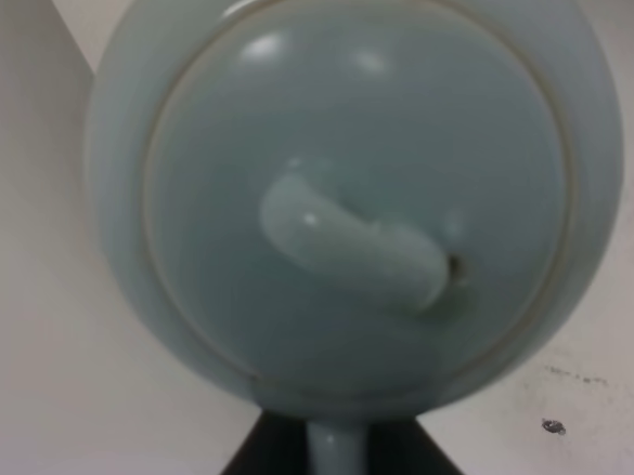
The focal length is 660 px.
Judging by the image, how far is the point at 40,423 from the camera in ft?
1.399

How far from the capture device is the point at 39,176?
38.2 cm

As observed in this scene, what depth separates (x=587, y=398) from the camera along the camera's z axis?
270 mm

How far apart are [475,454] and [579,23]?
0.823 feet

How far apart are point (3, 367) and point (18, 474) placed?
7.3 centimetres

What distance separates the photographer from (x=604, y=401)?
0.265m

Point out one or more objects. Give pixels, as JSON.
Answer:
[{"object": "blue porcelain teapot", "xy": [347, 190]}]

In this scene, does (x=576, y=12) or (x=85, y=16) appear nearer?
(x=576, y=12)

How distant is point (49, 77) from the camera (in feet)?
1.131

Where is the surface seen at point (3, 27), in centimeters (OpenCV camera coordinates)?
(-15.6, -10.5, 33.2)

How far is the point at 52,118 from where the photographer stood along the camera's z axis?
1.196 feet

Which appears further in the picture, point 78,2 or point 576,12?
point 78,2

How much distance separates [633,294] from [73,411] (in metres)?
0.355

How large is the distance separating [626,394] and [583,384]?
0.054ft

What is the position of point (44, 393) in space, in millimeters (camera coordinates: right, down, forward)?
(-174, 100, 425)

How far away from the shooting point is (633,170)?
19.1cm

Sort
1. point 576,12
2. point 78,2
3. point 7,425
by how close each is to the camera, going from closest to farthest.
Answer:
point 576,12 < point 78,2 < point 7,425

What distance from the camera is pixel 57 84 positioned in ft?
1.137
